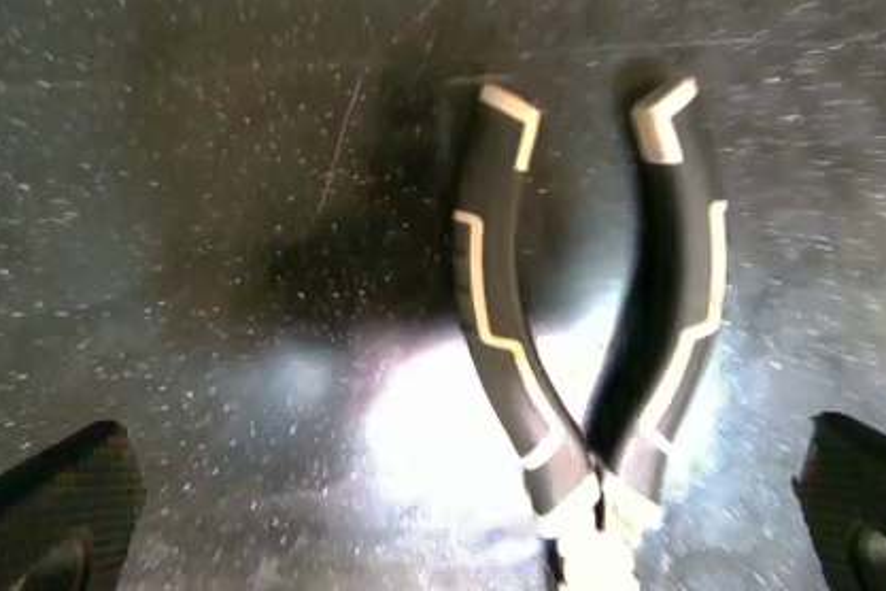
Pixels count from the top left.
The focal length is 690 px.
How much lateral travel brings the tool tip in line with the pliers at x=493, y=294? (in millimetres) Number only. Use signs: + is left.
-5

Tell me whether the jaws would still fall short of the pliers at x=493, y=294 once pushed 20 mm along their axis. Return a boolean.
true

